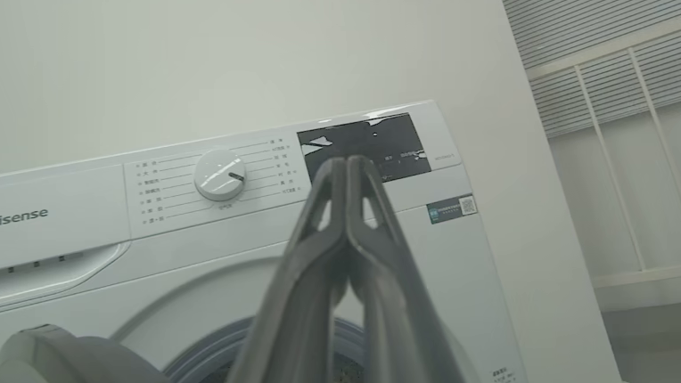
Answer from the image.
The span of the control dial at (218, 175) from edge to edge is 5.6 cm.
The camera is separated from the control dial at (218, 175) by 48.1 cm.
